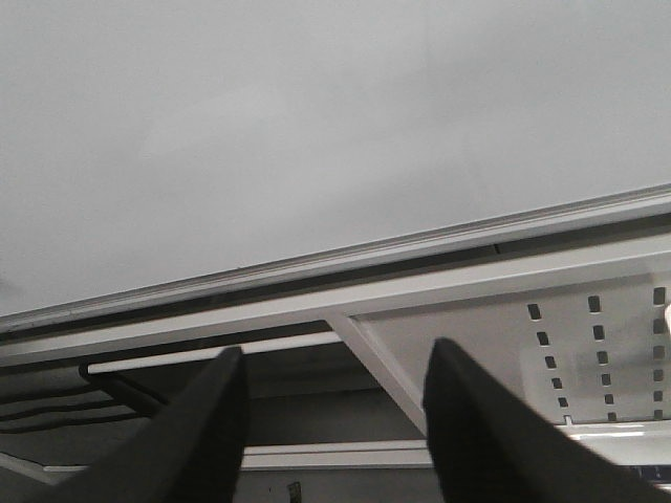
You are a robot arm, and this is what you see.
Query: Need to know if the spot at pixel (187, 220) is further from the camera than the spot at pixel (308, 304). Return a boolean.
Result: false
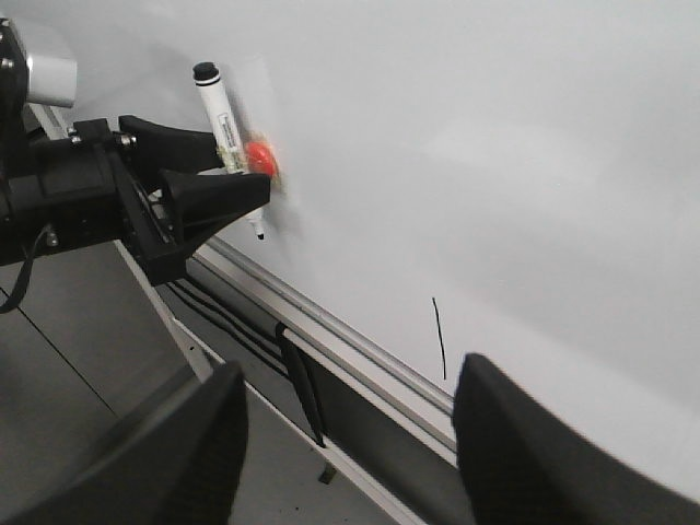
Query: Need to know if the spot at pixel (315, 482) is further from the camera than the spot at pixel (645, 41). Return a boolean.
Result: true
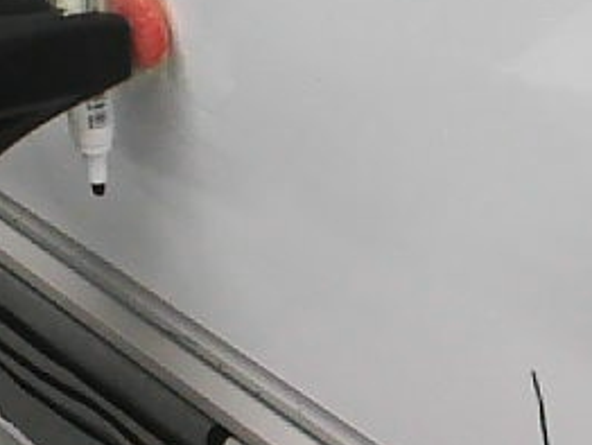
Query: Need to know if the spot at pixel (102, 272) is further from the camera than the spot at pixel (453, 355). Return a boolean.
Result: true
